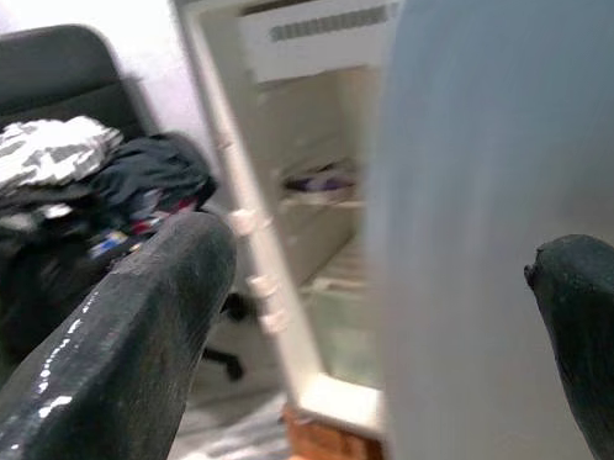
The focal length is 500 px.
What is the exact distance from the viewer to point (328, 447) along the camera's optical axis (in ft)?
3.156

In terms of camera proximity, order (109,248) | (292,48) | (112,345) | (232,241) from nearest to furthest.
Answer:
(112,345), (232,241), (292,48), (109,248)

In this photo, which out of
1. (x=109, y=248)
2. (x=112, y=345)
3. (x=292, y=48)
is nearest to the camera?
(x=112, y=345)

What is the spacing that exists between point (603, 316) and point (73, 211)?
1.222 meters

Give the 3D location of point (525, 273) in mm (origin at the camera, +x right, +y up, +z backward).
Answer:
(47, -9, -103)

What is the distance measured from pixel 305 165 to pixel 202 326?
795mm

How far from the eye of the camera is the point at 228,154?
736 millimetres

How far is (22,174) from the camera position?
1184 mm

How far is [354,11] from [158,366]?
627mm

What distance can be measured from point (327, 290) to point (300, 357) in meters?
0.148

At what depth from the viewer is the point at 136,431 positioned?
0.065 meters

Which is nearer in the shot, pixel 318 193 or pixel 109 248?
pixel 318 193

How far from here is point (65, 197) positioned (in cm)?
116.1

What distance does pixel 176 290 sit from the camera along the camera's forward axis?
77 mm

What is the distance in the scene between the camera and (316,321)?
3.018 ft

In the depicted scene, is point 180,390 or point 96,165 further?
point 96,165

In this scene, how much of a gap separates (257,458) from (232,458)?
0.061 meters

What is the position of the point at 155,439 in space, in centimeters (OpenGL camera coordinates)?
(-2.1, -3.0, -7.1)

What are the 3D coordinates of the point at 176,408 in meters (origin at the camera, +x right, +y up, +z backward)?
(-0.020, -0.028, -0.079)

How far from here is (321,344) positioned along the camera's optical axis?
3.095 feet

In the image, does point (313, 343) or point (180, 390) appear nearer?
point (180, 390)

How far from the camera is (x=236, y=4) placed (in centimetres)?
65.1
